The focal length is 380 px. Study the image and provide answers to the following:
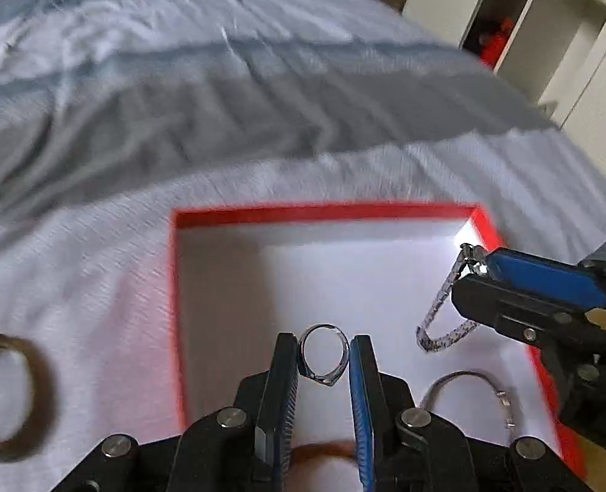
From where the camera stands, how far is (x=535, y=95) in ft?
4.645

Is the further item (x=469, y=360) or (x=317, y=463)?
(x=469, y=360)

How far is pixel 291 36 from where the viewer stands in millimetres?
477

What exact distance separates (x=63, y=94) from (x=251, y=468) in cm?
39.9

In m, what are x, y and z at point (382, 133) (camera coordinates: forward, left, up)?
(0.346, -0.076, 0.109)

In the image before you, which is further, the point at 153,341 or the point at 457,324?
the point at 457,324

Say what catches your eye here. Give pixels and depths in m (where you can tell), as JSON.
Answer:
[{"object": "silver ring", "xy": [324, 363]}, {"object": "bed", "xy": [83, 97], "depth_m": 0.310}, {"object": "thin silver bangle", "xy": [474, 380]}, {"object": "red tray", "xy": [315, 213], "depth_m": 0.222}]

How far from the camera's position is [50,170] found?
0.244 meters

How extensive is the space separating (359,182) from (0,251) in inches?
10.72

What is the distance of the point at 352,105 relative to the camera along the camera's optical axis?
0.370 m

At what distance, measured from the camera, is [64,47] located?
38.4 cm

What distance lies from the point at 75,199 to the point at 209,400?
0.170 metres

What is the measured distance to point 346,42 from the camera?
0.499m

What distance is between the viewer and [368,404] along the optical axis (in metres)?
0.084

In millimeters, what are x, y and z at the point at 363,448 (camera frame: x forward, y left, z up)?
(75, -13, -45)

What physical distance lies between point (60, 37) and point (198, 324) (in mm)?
506

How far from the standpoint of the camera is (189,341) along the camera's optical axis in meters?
0.191

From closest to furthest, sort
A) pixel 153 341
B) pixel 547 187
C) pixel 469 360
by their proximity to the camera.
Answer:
pixel 153 341, pixel 469 360, pixel 547 187
